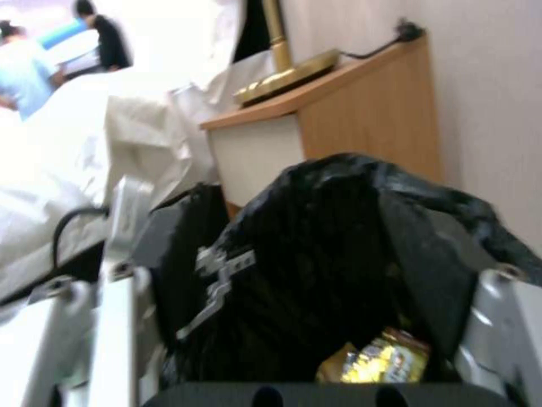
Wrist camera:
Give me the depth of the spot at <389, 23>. 631 millimeters
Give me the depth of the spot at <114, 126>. 551 millimeters
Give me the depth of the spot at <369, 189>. 242 millimeters
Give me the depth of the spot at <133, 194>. 220 millimeters
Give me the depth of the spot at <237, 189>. 629 millimeters
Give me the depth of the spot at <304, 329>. 313 millimeters
